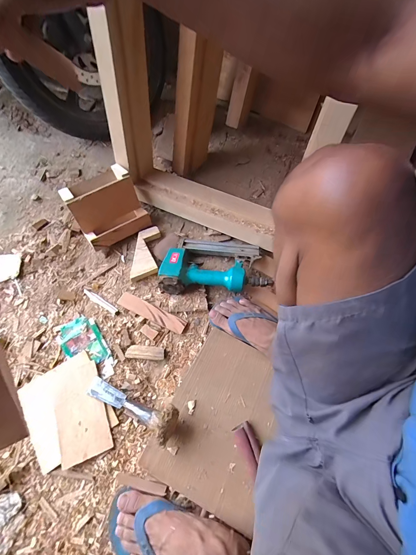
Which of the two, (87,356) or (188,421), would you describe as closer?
(188,421)

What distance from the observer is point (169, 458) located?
0.456 meters

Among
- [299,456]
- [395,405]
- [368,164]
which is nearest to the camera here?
[368,164]

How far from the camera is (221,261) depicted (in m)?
0.698

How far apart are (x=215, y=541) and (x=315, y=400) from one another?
0.775 feet

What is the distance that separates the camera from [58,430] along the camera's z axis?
49.5 centimetres

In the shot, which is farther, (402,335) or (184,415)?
(184,415)

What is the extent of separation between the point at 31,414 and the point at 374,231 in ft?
2.082

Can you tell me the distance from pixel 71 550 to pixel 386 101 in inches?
29.60

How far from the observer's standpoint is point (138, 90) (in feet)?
2.078

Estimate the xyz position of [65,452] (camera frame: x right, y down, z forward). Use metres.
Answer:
(-0.257, 0.317, 0.478)

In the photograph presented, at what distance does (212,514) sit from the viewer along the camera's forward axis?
0.428 metres

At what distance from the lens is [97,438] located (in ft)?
1.593

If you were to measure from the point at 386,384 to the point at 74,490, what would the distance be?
53.4cm

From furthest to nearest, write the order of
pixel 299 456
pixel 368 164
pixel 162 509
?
pixel 162 509 → pixel 299 456 → pixel 368 164

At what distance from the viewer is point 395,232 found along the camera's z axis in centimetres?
21.7

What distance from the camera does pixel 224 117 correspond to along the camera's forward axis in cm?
106.3

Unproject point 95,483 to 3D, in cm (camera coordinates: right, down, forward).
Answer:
(-20.0, 36.7, 47.1)

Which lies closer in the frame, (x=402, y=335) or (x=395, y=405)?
(x=402, y=335)

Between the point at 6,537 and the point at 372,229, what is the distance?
0.689m

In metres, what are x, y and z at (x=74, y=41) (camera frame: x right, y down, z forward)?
(-0.369, -0.651, 0.729)

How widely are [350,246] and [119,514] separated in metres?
0.540

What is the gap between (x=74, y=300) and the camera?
2.099ft
